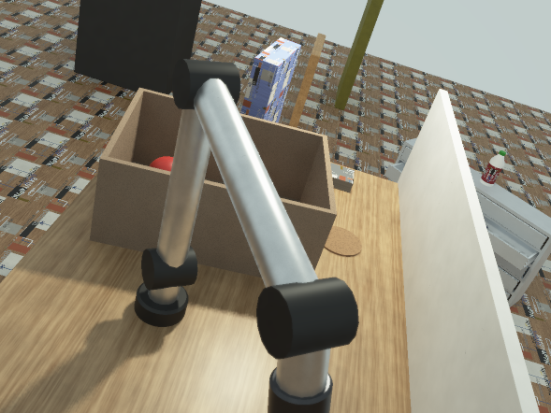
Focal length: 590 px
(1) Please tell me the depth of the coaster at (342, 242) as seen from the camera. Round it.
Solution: 1.23 m
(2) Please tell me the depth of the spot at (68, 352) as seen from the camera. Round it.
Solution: 0.83 m
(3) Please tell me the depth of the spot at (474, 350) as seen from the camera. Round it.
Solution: 0.75 m
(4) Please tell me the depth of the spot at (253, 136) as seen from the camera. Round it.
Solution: 1.24 m
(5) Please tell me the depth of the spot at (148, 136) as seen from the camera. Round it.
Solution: 1.24 m
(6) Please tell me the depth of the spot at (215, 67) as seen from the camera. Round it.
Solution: 0.72 m
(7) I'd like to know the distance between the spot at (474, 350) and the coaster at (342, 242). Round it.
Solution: 0.51 m
